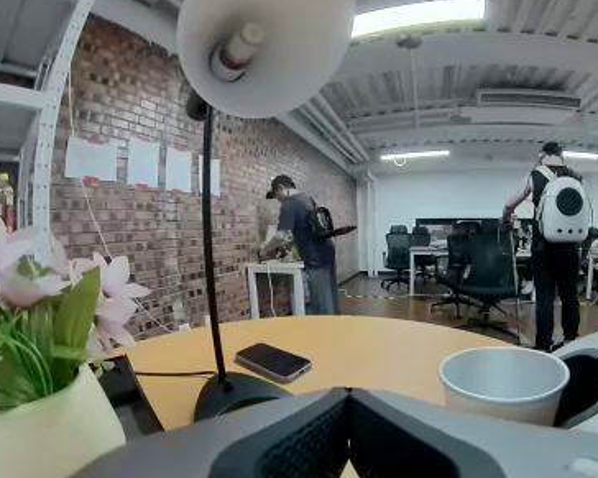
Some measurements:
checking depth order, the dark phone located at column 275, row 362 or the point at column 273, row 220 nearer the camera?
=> The dark phone located at column 275, row 362, by the look of it.
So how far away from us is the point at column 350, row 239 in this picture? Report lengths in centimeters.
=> It's about 510.9 centimeters away.
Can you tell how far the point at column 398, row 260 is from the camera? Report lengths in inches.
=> 165.2 inches or so.
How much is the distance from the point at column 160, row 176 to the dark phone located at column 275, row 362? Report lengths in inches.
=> Somewhere around 61.0 inches.
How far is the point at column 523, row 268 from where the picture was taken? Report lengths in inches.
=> About 104.3 inches from the camera.
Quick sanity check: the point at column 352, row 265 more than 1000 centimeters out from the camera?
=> No
